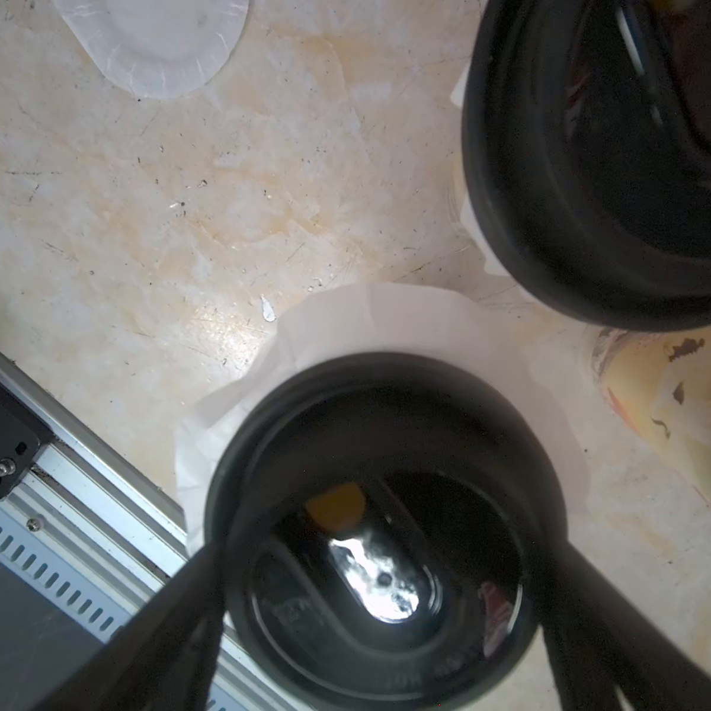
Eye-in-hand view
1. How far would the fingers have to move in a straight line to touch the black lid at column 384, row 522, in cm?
1.8cm.
